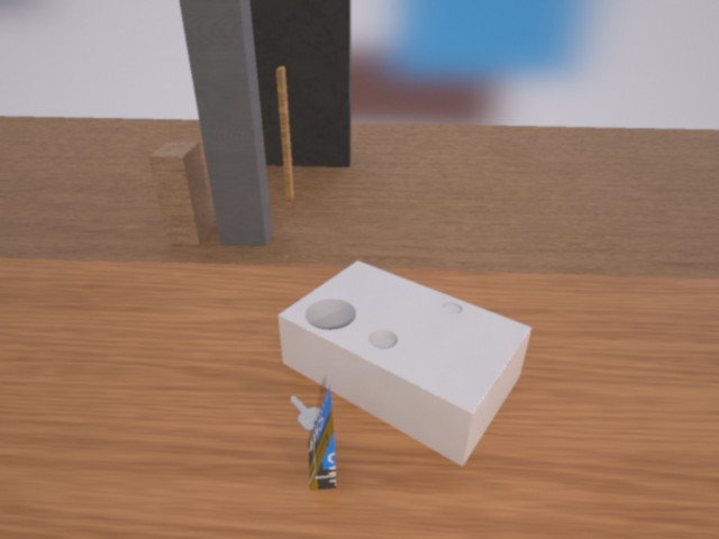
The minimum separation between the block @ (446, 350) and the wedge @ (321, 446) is 3.9 cm.
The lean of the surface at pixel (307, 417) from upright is 89°.
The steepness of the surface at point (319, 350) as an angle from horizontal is 90°.
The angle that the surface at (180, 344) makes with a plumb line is 90°.
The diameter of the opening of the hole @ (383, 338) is 2.4 cm.
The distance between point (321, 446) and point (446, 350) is 12.1 cm.
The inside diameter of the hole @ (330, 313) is 4.5 cm.
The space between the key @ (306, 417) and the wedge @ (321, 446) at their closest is 0.8 cm.
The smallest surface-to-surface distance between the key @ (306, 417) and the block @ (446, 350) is 2.4 cm.
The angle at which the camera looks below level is 32°.
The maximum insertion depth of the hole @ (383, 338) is 0.8 cm.
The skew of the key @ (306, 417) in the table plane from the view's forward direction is 39°.
